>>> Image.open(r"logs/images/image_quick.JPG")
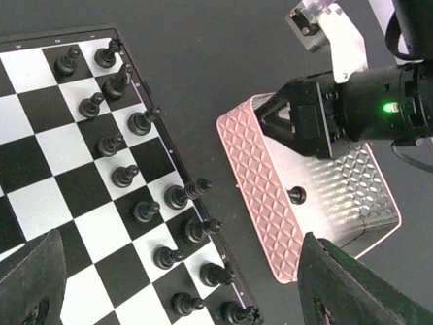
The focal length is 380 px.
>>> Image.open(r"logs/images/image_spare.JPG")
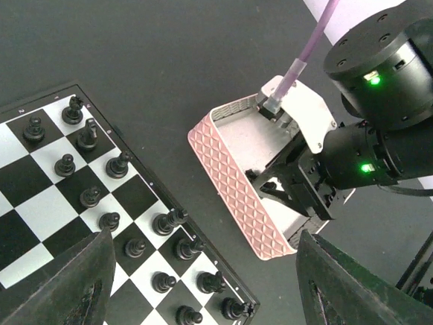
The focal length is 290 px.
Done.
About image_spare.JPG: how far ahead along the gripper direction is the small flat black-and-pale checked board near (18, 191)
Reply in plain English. Looks like 4.2 inches.
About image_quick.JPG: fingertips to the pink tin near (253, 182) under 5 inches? No
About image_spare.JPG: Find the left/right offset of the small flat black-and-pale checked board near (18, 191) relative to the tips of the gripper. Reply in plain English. 5.5 inches to the left to line up with the small flat black-and-pale checked board near (18, 191).
